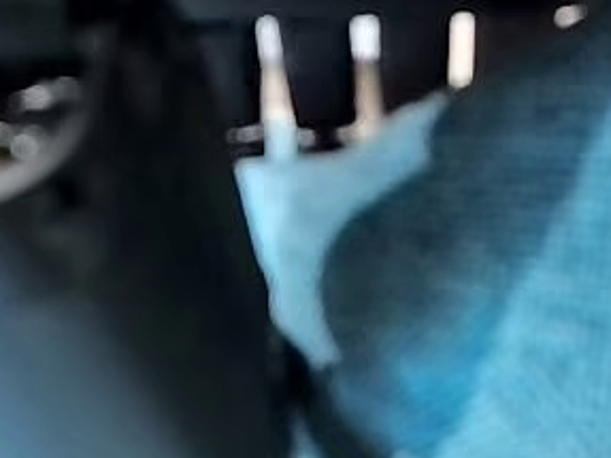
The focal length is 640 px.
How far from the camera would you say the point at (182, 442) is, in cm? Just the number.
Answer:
8.1
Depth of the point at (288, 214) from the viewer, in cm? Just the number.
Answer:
10.6
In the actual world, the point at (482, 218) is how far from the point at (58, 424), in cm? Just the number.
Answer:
5.4
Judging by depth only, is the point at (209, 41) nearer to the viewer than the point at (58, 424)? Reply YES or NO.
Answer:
NO
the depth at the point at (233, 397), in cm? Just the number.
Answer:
8.4
